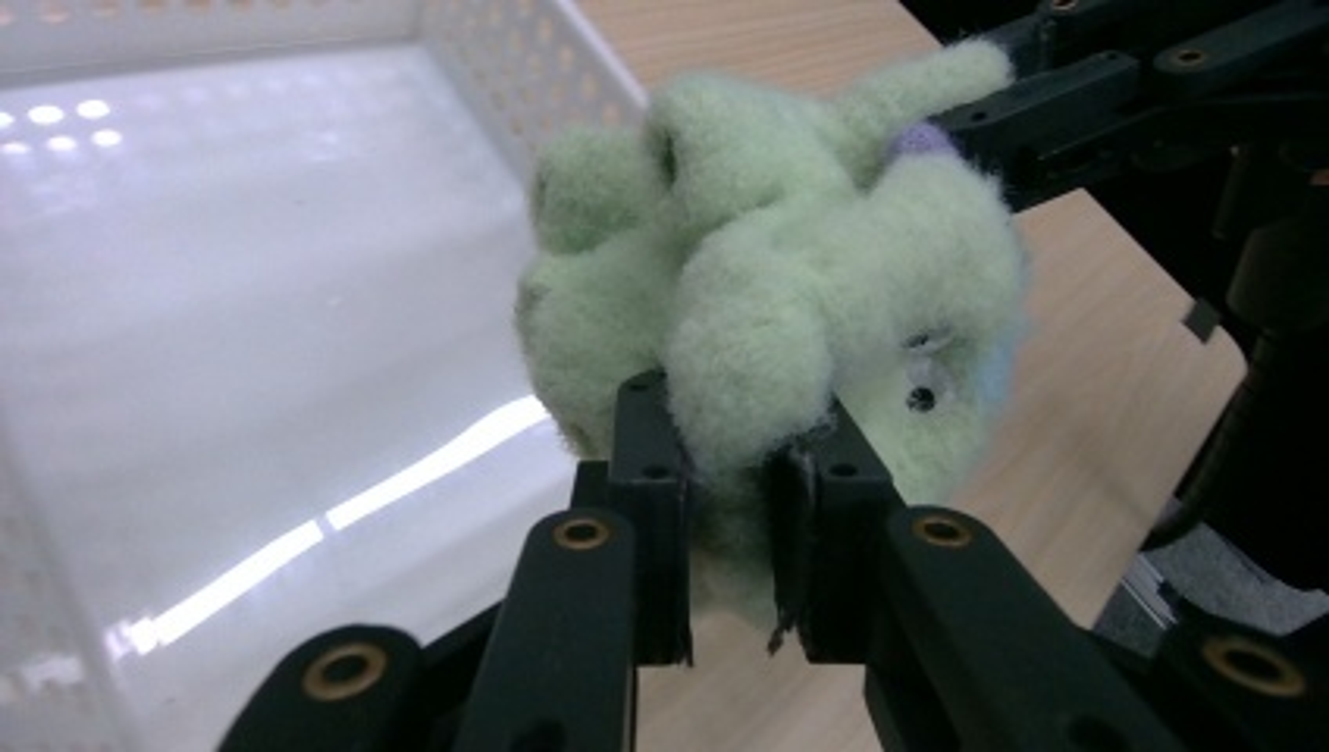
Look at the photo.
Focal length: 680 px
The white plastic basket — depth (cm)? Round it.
Roughly 22 centimetres from the viewpoint.

